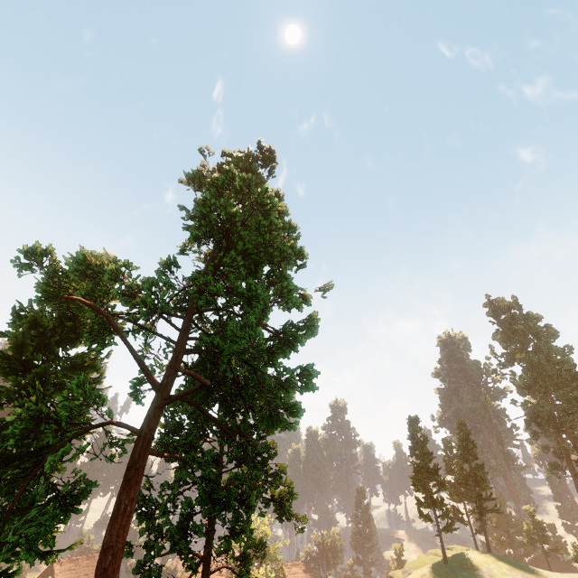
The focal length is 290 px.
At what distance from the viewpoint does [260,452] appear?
19484 mm

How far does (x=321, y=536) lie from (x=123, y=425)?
8235cm

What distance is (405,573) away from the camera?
118 feet

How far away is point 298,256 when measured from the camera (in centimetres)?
1959

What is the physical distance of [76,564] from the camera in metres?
60.1

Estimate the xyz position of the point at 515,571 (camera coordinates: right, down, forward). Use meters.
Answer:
(26.15, 32.62, 33.41)

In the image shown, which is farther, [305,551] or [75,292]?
[305,551]

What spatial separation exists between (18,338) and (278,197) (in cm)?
2095

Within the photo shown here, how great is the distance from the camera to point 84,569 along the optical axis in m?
60.4

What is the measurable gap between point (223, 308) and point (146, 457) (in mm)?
7920

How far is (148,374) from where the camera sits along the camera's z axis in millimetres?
13406

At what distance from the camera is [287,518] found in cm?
1812

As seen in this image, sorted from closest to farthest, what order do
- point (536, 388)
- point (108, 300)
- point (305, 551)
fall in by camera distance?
1. point (108, 300)
2. point (536, 388)
3. point (305, 551)

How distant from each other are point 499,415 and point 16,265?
10289cm

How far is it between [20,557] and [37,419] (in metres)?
4.81

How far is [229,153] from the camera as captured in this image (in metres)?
26.1

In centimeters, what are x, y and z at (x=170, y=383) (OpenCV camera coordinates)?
(-583, 464, 1420)

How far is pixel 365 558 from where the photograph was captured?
7631 centimetres

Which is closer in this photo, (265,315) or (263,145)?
(265,315)

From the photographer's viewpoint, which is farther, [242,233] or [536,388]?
[536,388]

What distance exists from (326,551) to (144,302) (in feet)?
273

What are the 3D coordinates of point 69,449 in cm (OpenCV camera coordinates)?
(-825, 604, 1089)

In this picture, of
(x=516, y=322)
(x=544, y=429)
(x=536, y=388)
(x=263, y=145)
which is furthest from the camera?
(x=516, y=322)
